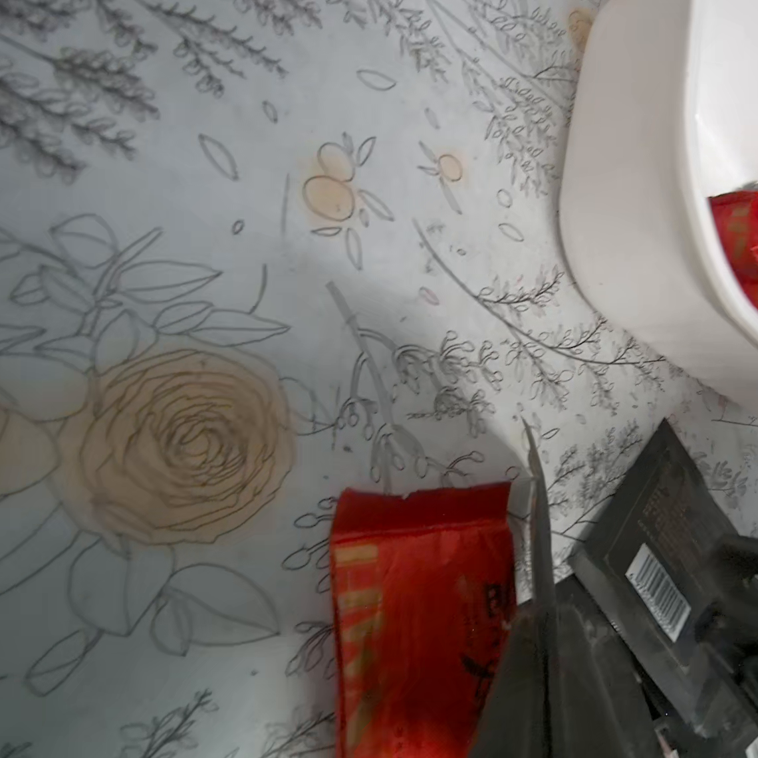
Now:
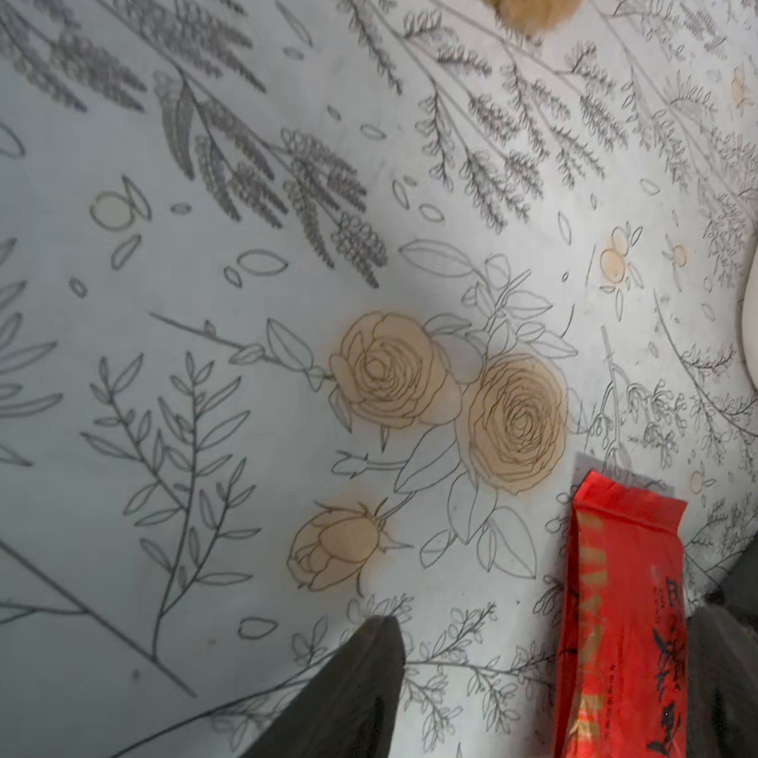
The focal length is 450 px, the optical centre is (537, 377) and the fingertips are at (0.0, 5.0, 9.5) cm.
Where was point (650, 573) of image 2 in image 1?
[458, 588]
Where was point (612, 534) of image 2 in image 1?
[393, 558]
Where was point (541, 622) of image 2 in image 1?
[305, 681]
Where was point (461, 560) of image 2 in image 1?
[122, 659]
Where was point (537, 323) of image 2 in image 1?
[196, 302]
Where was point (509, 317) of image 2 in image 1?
[132, 305]
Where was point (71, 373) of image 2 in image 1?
out of view
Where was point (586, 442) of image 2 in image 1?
[334, 439]
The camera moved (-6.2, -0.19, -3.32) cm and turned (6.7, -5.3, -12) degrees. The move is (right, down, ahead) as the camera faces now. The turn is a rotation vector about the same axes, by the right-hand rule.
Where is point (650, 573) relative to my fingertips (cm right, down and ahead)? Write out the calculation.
Match in image 1: (458, 588)
Lens distortion: small
Without the rotation = (458, 588) rotated by (-6.7, 5.3, 12) degrees = (447, 633)
Disparity in x = 447 - 650 = -203 px
Pixels from centre = 447 - 537 = -90 px
Depth = (focal length * move right - pixels from centre * move ahead) / disparity = (450 * (-6.2) - (-90) * (-3.32)) / (-203) = (-2790 - 298.8) / (-203) = -3088.8 / (-203) = 15.2 cm
Right of the camera ~ 3.8 cm
Down from the camera ~ 6.2 cm
Offset = (right, down, depth) - fingertips = (3.8, 6.2, 15.2) - (0.0, 5.0, 9.5) = (3.8, 1.2, 5.7) cm
If I closed now, would that point be between the fingertips? no
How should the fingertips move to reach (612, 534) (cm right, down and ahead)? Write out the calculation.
Match in image 1: (393, 558)
Lens distortion: small
Without the rotation = (393, 558) rotated by (-6.7, 5.3, 12) degrees = (391, 584)
Disparity in x = 391 - 612 = -221 px
Pixels from centre = 391 - 537 = -146 px
Depth = (focal length * move right - pixels from centre * move ahead) / disparity = (450 * (-6.2) - (-146) * (-3.32)) / (-221) = (-2790 - 484.72) / (-221) = -3274.72 / (-221) = 14.8 cm
Right of the camera ~ 2.5 cm
Down from the camera ~ 4.8 cm
Offset = (right, down, depth) - fingertips = (2.5, 4.8, 14.8) - (0.0, 5.0, 9.5) = (2.5, -0.2, 5.3) cm
If I closed now, would that point be between the fingertips? no
